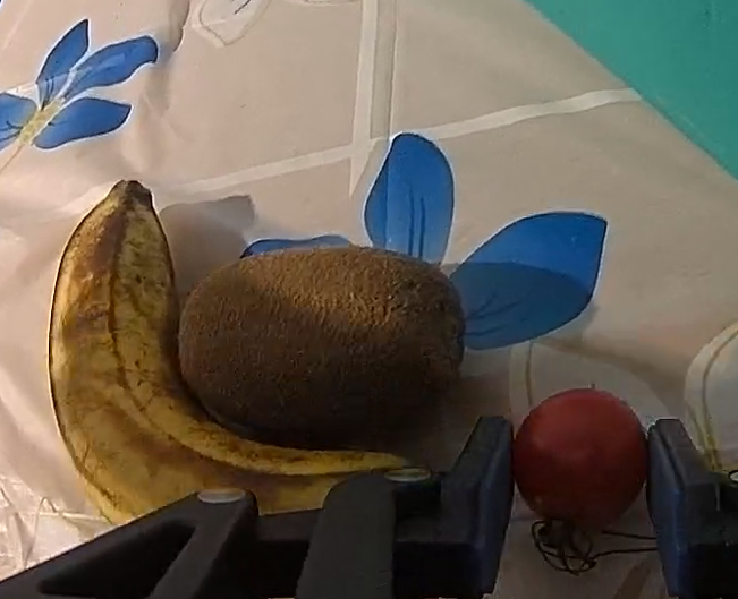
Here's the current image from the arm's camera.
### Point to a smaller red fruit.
<580, 456>

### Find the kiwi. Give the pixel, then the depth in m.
<323, 340>, 0.17 m

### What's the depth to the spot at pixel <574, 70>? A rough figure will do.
about 0.24 m

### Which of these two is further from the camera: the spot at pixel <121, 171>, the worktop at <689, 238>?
the spot at pixel <121, 171>

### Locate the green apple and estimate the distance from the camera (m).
not in frame

